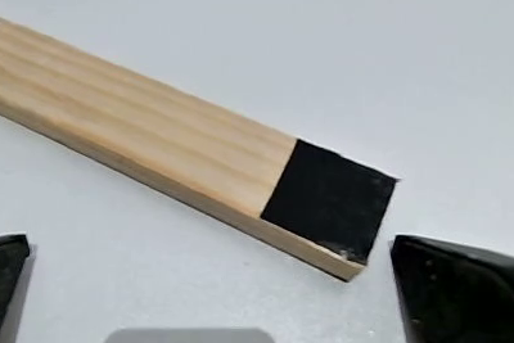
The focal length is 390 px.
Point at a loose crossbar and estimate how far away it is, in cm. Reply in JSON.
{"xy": [148, 129], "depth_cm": 10.6}
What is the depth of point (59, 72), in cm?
11.5
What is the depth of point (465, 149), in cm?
11.1
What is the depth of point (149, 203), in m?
0.11
